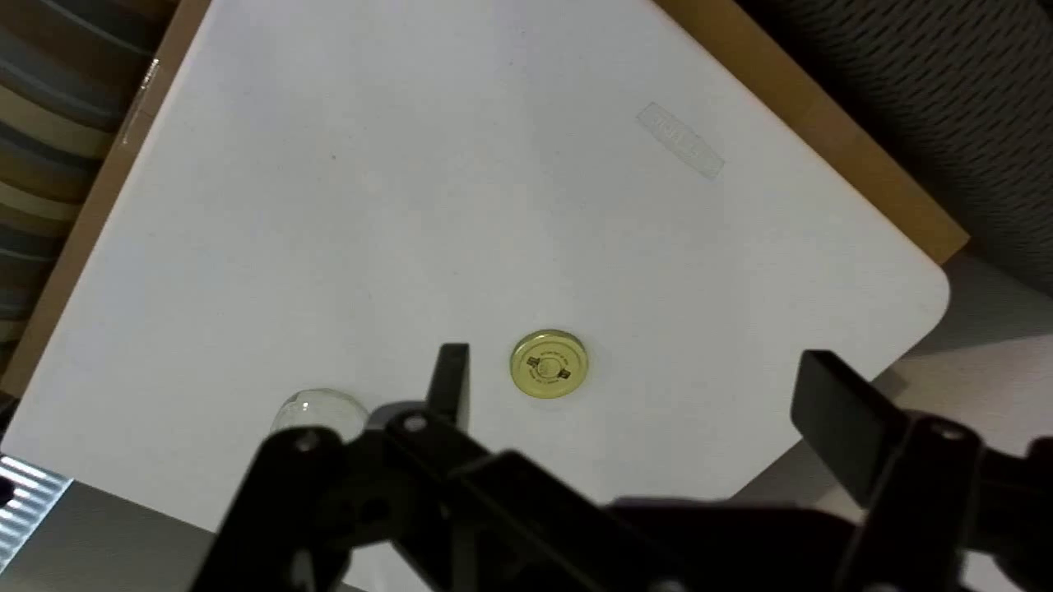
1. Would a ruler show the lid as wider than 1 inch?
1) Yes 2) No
1
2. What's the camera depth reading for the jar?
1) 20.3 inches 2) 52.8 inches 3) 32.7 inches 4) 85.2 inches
1
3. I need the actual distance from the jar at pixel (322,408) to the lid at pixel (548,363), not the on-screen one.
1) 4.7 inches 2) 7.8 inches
2
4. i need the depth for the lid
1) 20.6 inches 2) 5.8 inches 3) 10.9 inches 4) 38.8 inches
1
